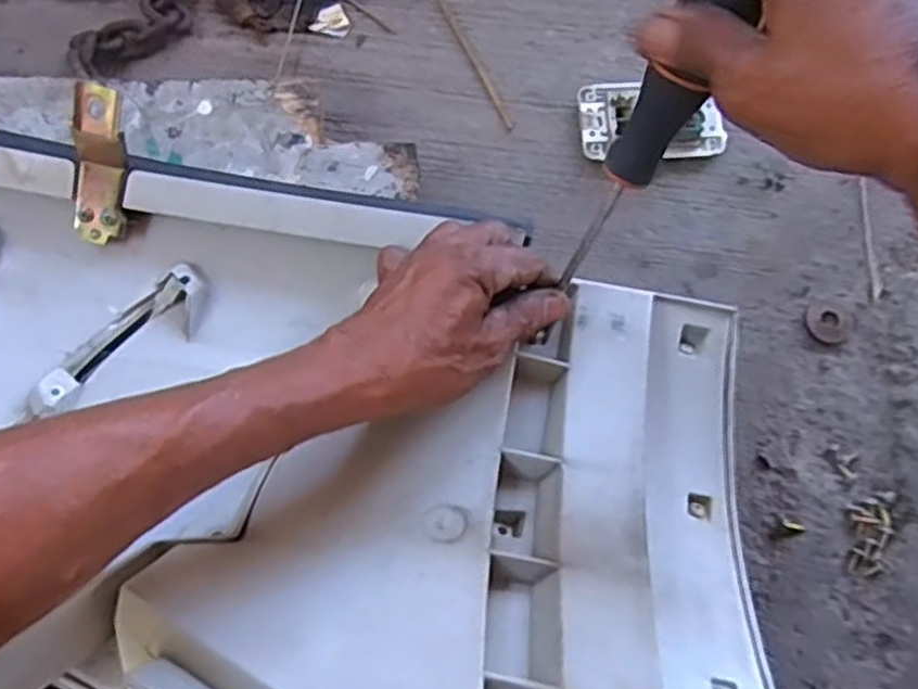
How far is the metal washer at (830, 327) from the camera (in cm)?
58.3
